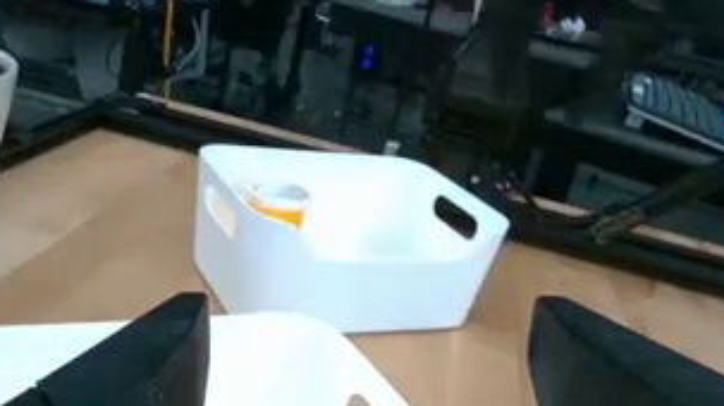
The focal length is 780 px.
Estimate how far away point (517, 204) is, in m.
0.786
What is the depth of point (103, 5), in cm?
210.0
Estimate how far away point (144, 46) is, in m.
2.265
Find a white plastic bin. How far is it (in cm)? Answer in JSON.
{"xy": [373, 268], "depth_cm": 47.7}
